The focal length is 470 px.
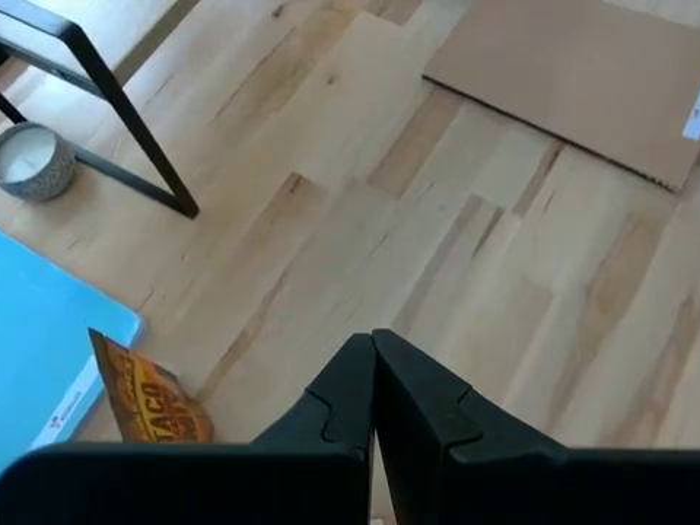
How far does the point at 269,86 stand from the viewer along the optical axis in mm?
416

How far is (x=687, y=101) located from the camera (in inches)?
15.61

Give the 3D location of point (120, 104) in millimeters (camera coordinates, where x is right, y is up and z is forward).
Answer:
(-122, 84, 244)

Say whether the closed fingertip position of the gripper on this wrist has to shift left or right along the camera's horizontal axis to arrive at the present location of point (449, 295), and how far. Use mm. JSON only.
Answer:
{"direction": "right", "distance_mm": 67}

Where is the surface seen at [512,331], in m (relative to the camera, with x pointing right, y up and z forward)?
(0.111, -0.048, 0.331)

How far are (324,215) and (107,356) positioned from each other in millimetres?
196

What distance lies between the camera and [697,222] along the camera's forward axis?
0.358 metres

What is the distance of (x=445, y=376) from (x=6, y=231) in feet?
1.371

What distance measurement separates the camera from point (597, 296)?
339 millimetres

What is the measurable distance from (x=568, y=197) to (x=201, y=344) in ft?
0.966

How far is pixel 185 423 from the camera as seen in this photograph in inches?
10.60

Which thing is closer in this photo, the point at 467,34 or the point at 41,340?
the point at 41,340

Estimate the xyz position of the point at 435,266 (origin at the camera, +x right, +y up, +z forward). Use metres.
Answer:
(0.062, -0.003, 0.350)

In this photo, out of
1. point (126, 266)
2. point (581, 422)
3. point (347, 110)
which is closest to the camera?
point (581, 422)

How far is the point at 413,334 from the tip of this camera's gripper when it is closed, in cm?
22.8

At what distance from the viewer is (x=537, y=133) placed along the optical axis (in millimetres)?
391

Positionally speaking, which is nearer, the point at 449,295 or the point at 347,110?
the point at 449,295

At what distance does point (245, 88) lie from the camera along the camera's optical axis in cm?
41.6

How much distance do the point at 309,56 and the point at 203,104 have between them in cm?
10.5

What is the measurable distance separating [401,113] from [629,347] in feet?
0.803

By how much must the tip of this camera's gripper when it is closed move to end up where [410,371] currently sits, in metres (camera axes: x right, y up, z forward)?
(0.007, 0.002, -0.029)

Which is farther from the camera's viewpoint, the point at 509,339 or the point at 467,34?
the point at 467,34

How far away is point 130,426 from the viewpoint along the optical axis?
0.693ft

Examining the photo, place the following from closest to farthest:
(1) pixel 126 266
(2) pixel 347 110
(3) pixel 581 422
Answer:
(3) pixel 581 422
(1) pixel 126 266
(2) pixel 347 110

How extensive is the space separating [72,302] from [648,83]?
0.490 metres

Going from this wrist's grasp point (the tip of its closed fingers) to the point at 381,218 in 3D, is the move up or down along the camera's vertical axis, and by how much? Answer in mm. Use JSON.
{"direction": "up", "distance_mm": 54}

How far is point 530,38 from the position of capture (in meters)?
0.426
